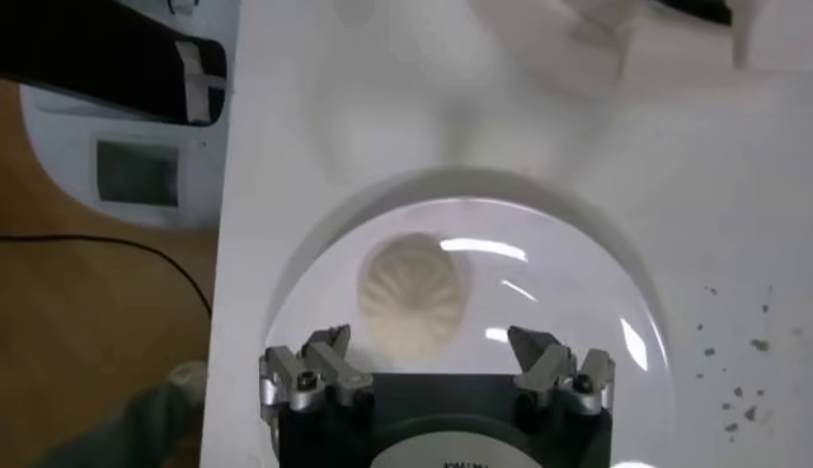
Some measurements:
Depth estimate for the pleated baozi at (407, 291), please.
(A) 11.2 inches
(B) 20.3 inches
(A)
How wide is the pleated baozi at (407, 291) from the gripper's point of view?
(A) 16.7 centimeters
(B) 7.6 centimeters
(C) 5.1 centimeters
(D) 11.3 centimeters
(B)
